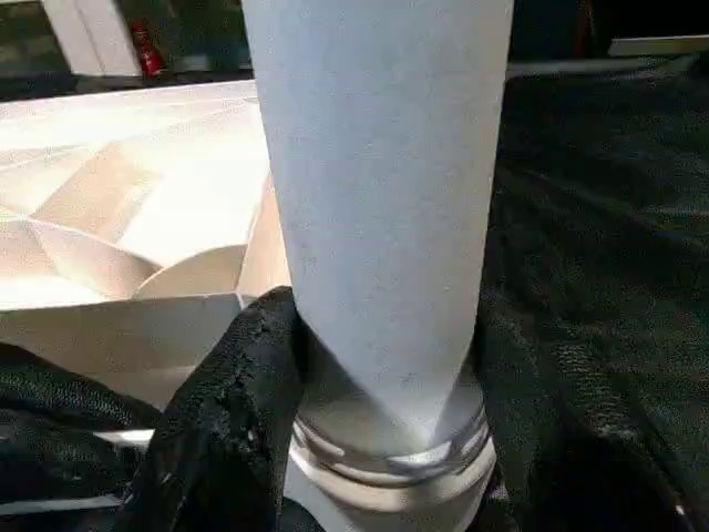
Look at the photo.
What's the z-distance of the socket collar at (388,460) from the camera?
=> 3.2 in
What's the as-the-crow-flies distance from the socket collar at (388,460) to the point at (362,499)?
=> 0.4 in
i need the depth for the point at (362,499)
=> 3.3 in
